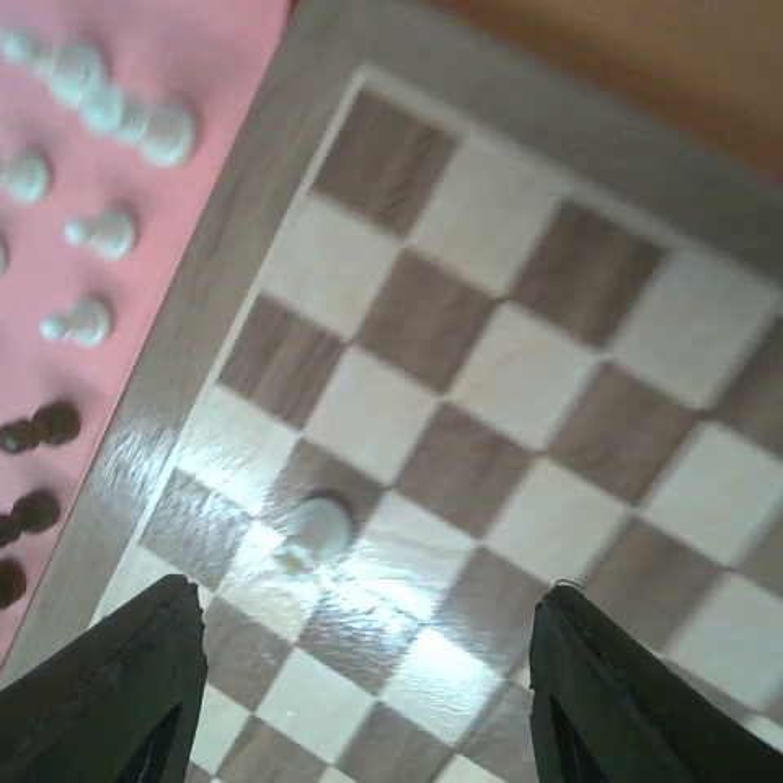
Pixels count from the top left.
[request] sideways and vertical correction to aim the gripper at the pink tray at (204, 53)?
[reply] Left by 0.053 m, then up by 0.081 m.
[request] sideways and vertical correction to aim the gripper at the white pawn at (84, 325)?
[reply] Left by 0.095 m, then up by 0.001 m.
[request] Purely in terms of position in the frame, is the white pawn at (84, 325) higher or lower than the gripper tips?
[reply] Higher.
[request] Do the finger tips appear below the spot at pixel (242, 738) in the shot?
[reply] No.
